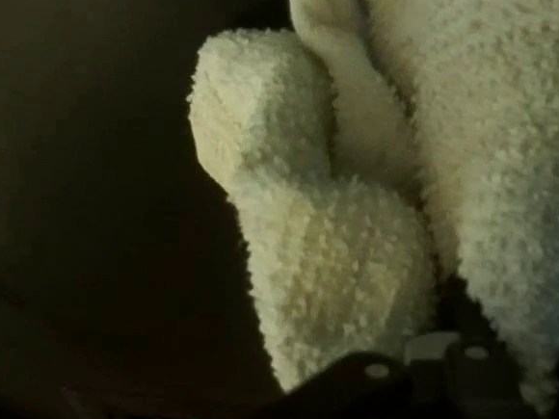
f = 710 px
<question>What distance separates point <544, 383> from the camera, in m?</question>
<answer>0.128 meters</answer>
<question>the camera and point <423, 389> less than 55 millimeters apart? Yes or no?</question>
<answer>no</answer>
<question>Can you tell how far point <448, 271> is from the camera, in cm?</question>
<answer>14.6 centimeters</answer>
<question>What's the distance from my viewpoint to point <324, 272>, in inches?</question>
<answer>5.9 inches</answer>
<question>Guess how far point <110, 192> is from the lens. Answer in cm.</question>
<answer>32.5 centimeters</answer>
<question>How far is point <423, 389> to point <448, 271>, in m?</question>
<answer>0.033 meters</answer>
